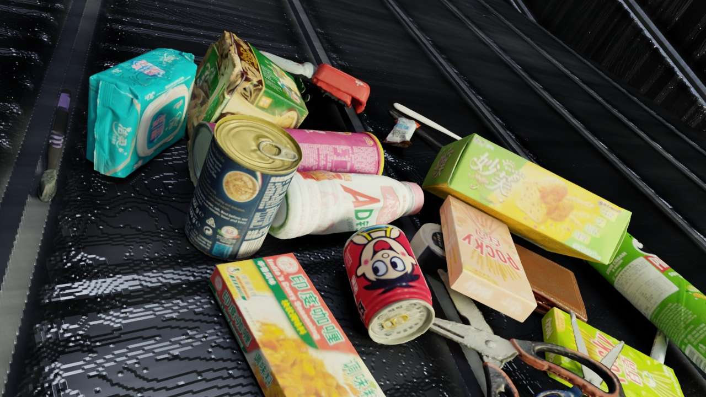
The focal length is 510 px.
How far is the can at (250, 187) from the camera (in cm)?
44.6
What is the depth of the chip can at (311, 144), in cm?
55.8
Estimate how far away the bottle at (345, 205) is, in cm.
54.6
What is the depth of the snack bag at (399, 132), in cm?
79.2
